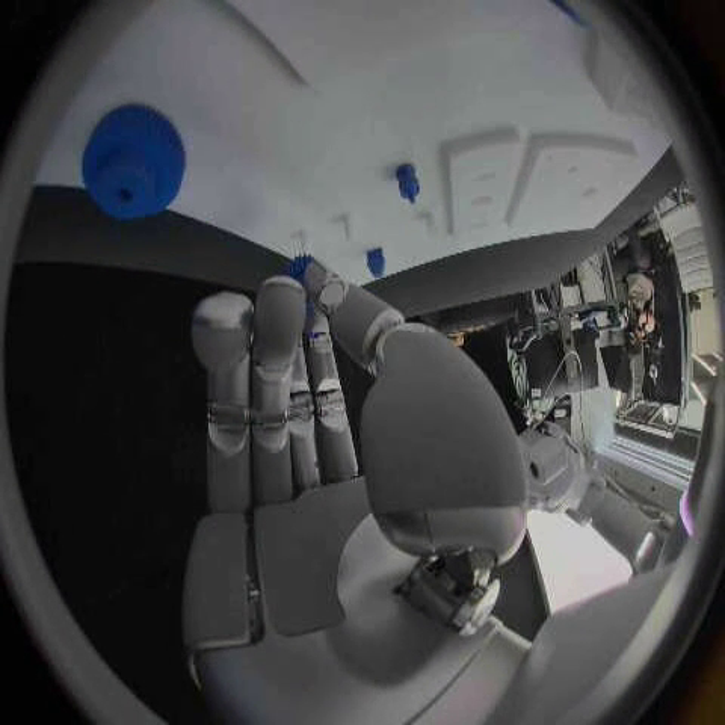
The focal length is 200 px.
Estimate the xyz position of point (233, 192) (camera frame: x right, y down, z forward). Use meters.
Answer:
(-0.080, -0.088, 0.100)

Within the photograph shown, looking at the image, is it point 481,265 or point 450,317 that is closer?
point 481,265

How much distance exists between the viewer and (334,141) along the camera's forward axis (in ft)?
0.28

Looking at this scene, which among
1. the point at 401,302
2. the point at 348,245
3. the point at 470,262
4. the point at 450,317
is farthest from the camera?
the point at 450,317

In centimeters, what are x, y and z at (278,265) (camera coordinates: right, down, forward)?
(-8.8, -8.8, 21.1)

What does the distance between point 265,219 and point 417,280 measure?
0.903 ft

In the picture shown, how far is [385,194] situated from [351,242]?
0.06m

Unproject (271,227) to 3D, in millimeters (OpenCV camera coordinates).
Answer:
(-70, -88, 144)

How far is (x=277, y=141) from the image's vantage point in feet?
0.26

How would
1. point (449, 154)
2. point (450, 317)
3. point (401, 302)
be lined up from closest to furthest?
point (449, 154) → point (401, 302) → point (450, 317)

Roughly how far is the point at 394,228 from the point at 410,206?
3.1 cm

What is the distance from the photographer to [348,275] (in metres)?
0.27

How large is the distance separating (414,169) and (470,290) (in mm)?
403

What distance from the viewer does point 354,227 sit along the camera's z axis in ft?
0.55

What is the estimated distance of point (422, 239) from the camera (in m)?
0.20

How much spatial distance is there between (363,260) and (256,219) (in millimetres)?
132

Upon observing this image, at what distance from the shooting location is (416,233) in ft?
0.62

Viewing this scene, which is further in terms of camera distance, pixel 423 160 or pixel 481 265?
pixel 481 265

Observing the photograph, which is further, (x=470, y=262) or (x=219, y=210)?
(x=470, y=262)

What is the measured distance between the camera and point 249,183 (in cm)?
9.8

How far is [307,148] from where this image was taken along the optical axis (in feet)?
0.29

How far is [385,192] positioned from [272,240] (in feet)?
0.34

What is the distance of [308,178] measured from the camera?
10.9cm
